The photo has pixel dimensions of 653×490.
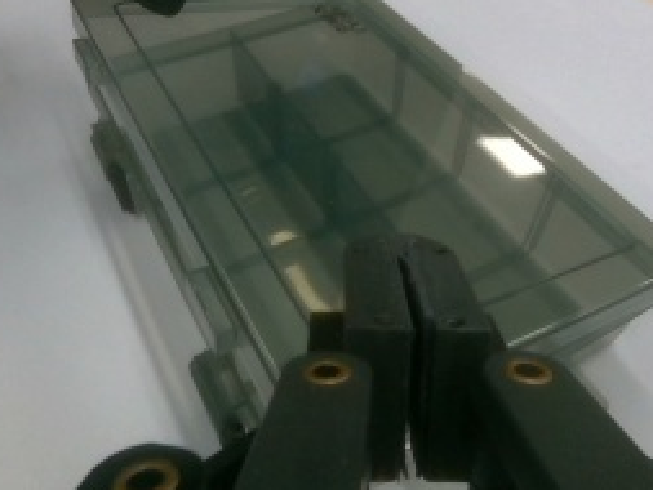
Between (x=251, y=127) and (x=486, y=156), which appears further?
(x=251, y=127)

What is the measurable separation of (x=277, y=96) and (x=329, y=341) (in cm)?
20.6

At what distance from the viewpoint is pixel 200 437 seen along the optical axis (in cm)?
17.7

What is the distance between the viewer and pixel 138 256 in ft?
0.730

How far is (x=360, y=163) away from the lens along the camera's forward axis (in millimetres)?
254

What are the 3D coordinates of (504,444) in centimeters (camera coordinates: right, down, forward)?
(2.1, 2.3, 6.4)

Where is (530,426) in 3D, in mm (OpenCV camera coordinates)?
(23, 20, 61)

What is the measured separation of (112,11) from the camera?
23.5cm

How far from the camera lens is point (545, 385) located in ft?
0.223

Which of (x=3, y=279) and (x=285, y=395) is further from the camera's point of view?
(x=3, y=279)

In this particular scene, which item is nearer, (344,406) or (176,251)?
(344,406)

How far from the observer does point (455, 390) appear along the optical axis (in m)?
0.078

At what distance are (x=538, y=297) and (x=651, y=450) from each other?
0.061 m

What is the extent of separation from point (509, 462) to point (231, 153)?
0.213 metres

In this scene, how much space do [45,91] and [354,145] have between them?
6.38 inches

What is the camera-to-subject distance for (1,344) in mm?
198

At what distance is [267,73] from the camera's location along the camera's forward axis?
26.8 centimetres

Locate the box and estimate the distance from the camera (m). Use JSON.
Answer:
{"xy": [352, 153], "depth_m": 0.258}
